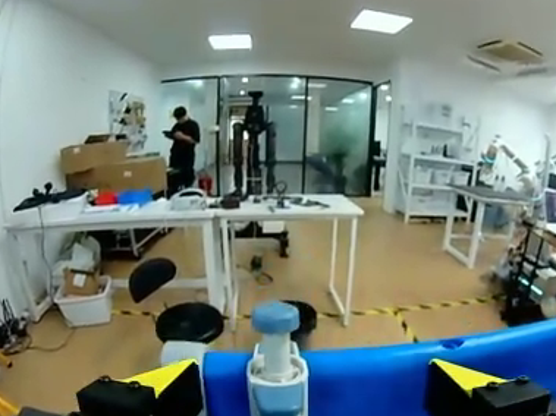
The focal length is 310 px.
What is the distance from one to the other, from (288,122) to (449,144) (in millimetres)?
2877

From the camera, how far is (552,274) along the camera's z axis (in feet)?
5.580

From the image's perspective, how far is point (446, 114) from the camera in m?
4.054

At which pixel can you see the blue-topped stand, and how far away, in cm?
(385, 397), 13.0 cm

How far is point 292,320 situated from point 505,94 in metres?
5.877

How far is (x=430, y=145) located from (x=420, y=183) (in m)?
0.722

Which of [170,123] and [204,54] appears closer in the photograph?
[204,54]

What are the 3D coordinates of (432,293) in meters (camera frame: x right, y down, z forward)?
(1.211, 0.658, 2.174)

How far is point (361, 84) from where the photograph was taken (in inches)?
215.61

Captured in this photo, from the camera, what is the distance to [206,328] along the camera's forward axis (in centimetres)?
125.5

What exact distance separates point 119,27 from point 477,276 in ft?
15.950

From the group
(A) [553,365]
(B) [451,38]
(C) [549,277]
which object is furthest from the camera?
(B) [451,38]

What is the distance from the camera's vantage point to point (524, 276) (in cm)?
184.8

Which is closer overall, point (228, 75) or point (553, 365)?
point (553, 365)

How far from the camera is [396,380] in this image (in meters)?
0.130

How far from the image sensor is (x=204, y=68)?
17.719 ft

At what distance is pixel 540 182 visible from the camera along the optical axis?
2.253 m

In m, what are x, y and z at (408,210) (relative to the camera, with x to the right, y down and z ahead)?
(1.858, 0.000, 4.192)
